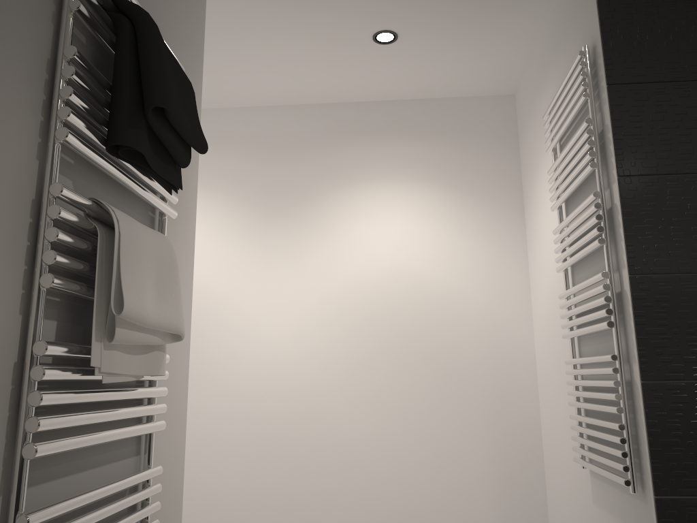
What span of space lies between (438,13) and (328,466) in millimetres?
1983

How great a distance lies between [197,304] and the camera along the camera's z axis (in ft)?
9.61

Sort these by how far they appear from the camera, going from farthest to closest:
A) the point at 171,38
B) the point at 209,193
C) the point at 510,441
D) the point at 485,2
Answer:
the point at 209,193 > the point at 510,441 > the point at 485,2 > the point at 171,38

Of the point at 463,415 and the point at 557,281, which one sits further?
the point at 463,415

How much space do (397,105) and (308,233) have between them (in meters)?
0.80

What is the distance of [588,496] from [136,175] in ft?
5.87

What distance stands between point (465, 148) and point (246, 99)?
3.71ft

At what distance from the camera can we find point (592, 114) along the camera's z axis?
5.91 ft

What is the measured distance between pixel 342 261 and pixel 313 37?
1.04 meters

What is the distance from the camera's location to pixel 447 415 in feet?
8.93

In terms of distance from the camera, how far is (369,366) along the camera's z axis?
280 centimetres

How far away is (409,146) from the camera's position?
3020 mm

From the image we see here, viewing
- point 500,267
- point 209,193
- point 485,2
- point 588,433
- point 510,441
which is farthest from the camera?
point 209,193

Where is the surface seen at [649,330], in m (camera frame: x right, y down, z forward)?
(0.79, 0.23, 1.59)

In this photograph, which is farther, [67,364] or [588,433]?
[588,433]

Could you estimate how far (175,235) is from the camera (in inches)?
58.6

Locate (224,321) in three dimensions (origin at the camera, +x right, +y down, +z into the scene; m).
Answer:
(-0.59, 0.38, 2.90)

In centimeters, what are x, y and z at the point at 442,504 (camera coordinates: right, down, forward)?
(41, 115, 264)

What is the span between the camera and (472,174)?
296 centimetres

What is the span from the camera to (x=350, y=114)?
3.09m

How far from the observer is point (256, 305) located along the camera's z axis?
291 centimetres

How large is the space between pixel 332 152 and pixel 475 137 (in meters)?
0.72

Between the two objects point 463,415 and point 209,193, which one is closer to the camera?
point 463,415
